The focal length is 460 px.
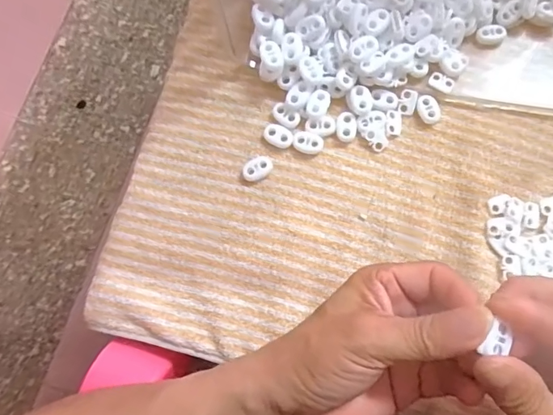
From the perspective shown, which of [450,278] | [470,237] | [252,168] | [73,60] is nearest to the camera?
[450,278]

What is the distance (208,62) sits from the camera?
1.206 ft

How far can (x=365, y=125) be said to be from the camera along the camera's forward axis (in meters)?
0.335

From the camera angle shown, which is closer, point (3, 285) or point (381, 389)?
point (381, 389)

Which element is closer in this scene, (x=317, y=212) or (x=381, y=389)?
(x=381, y=389)

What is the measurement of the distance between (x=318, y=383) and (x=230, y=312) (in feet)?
0.376

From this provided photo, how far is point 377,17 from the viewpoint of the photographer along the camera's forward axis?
1.060ft

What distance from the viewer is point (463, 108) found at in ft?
1.088

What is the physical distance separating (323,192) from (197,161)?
97mm

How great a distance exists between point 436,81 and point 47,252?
801mm

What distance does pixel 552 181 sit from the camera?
312 mm

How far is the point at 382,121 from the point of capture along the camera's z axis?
33.4 centimetres

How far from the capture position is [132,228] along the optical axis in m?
0.348

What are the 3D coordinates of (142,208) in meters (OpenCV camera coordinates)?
(-0.096, 0.001, 0.353)

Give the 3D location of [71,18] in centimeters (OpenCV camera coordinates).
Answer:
(-40.9, -38.4, 100.1)

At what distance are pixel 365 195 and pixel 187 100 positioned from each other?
155mm

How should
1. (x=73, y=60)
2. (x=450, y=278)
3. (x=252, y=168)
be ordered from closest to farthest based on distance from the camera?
1. (x=450, y=278)
2. (x=252, y=168)
3. (x=73, y=60)

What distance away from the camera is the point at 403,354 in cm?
21.6

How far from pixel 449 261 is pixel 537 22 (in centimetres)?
19.7

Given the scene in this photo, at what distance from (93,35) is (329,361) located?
96.1cm

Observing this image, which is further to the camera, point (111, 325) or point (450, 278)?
point (111, 325)

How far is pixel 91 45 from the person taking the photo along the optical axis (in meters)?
0.993

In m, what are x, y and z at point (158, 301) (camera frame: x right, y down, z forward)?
(-0.081, 0.065, 0.336)
